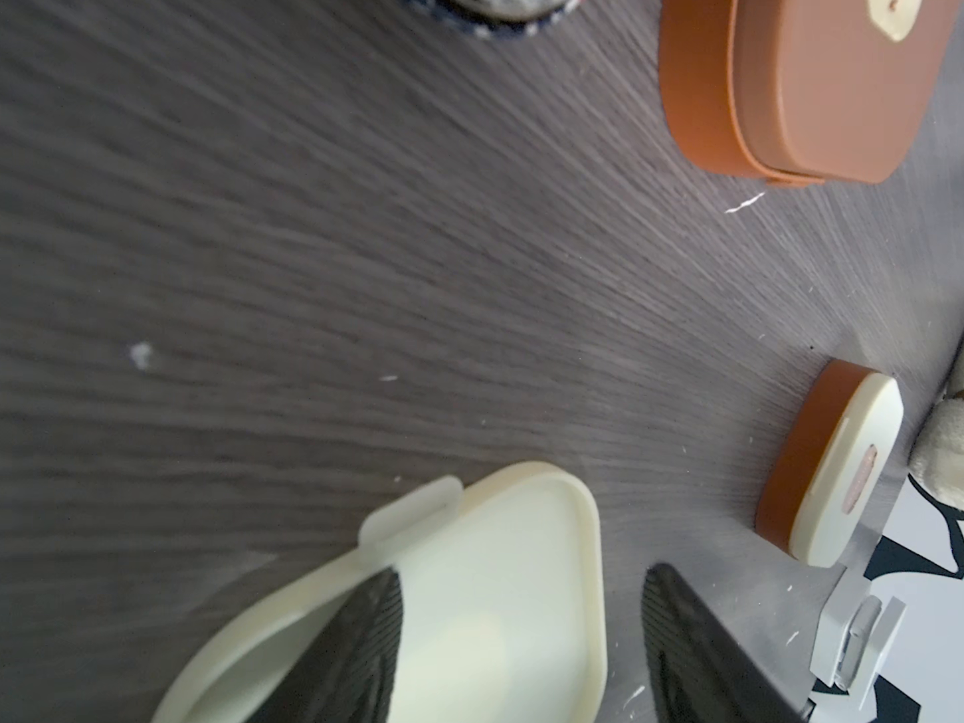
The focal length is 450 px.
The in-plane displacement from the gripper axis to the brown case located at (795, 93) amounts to 0.061m right and 0.089m up.
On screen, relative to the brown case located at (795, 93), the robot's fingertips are lower.
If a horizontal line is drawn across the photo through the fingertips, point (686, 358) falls above it.
